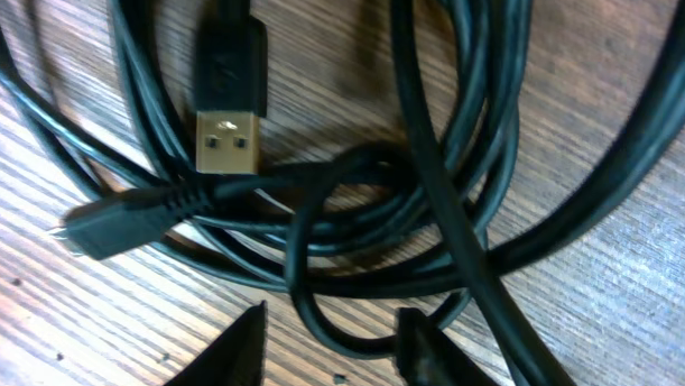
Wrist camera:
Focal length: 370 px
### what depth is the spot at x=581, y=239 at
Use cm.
10.2 centimetres.

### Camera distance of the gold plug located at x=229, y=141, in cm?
About 10.2 centimetres from the camera.

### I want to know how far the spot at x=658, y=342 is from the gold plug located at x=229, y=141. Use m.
They're about 0.136 metres apart.

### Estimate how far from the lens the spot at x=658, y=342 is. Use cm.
10.6 centimetres or so.

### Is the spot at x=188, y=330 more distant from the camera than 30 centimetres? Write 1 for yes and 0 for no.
0

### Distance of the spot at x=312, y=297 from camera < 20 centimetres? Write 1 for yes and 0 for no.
1

